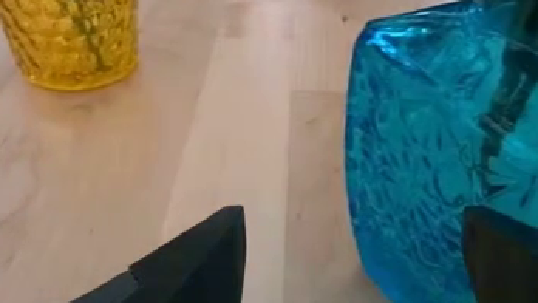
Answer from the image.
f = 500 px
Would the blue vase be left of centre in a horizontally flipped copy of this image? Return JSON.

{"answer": "yes"}

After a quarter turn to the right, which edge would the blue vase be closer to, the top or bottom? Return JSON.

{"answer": "bottom"}

